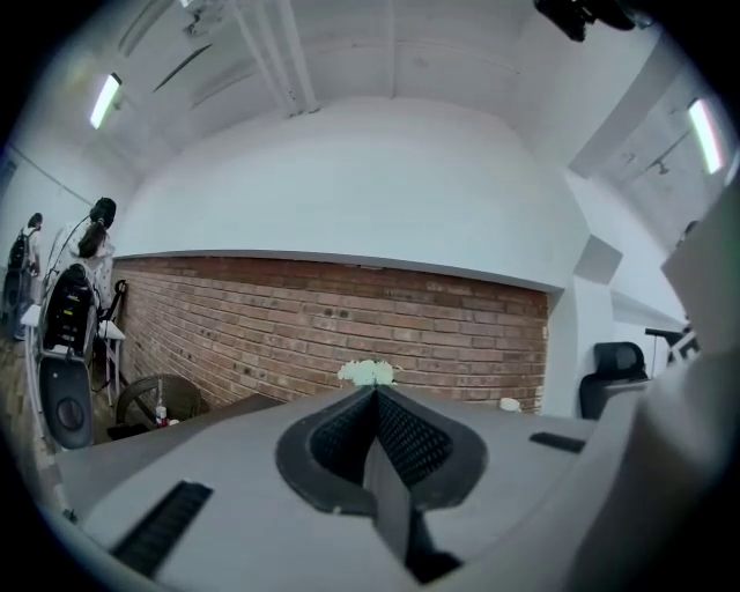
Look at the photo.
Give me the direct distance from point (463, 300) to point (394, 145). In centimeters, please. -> 93.6 cm
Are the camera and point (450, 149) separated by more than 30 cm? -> yes
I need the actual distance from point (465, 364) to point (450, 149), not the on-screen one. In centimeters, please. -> 116.4 cm
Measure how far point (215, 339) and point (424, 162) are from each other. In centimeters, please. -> 149.6 cm
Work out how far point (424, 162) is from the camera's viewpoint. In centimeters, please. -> 77.2 cm
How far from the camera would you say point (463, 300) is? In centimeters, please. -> 74.7 cm
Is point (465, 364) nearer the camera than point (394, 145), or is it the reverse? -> point (465, 364)
